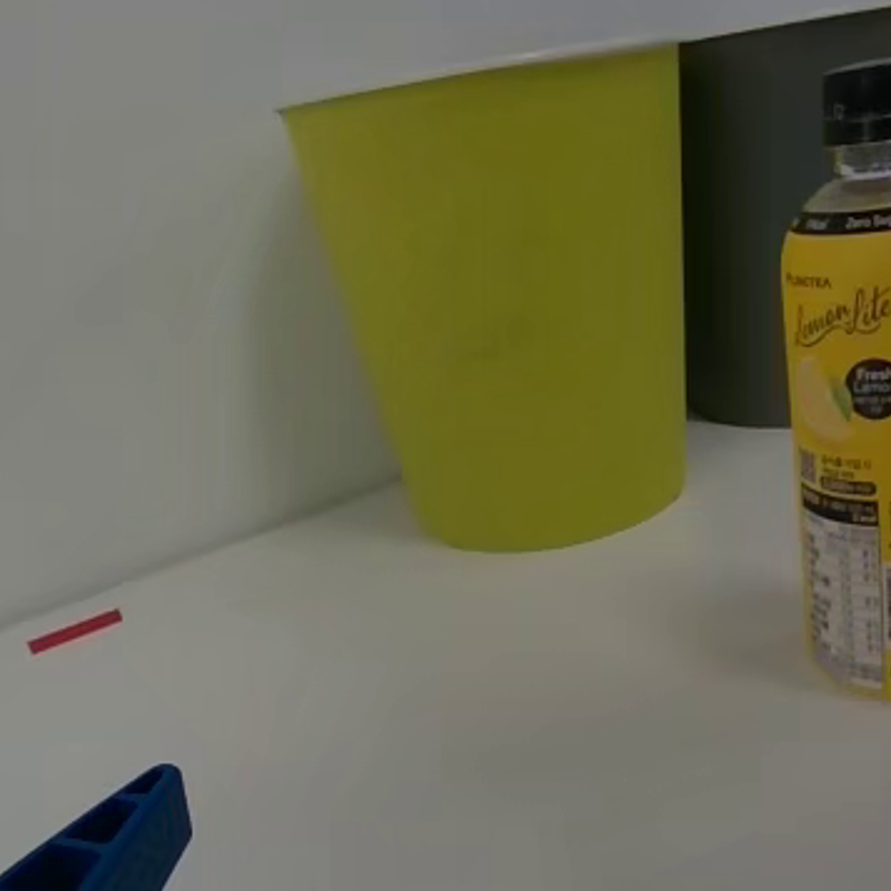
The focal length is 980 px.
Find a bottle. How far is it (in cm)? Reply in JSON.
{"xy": [887, 413], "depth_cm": 30.1}
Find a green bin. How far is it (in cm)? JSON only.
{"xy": [512, 303], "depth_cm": 44.8}
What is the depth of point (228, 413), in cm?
56.7
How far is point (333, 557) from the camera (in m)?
0.546
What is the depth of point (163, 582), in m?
0.553
